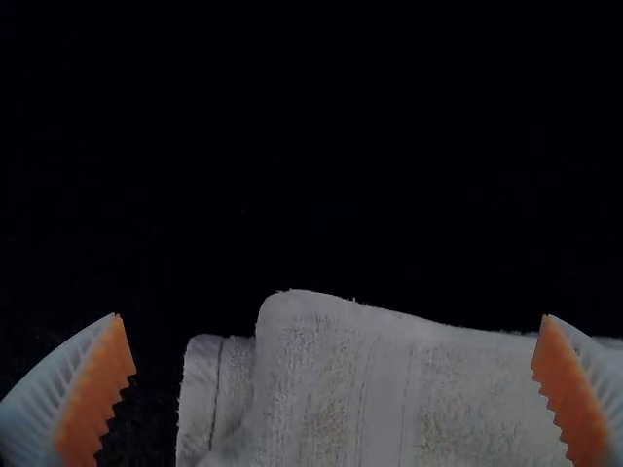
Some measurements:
The z-distance from the camera to the spot at pixel (368, 423) is 7.4 inches.
The real-world distance between the spot at pixel (447, 375) and the spot at pixel (191, 405) is approximately 3.9 inches.
The 3D distance between the spot at pixel (548, 419) and the spot at pixel (358, 396) comes to 3.2 inches.
The vector from the spot at pixel (368, 423) to the spot at pixel (438, 324) has a length of 1.9 inches.
In camera coordinates, the spot at pixel (534, 393) has a depth of 7.8 inches.
Seen from the camera, the spot at pixel (438, 324) lies at a depth of 8.2 inches.
The estimated depth of the spot at pixel (358, 396) from the camera is 7.4 inches.
As far as I can tell, the spot at pixel (447, 375) is 7.9 inches from the camera.
